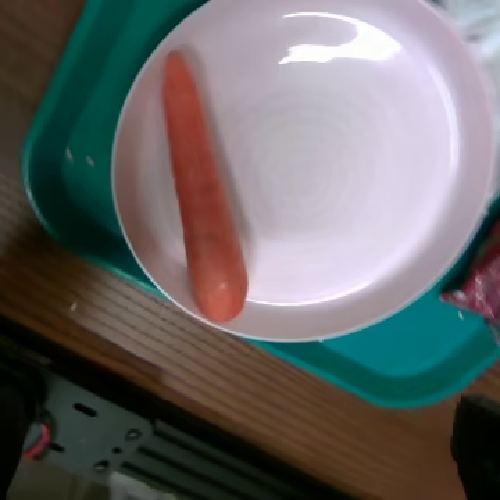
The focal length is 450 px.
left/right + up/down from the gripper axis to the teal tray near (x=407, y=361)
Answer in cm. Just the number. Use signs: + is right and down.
11.3, 12.8
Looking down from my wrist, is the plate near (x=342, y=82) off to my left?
No.
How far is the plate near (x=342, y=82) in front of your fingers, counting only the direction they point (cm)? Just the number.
15.6
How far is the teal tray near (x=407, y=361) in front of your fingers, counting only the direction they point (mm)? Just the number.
169
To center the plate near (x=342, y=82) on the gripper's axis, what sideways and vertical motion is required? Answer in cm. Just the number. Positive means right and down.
4.9, -5.0
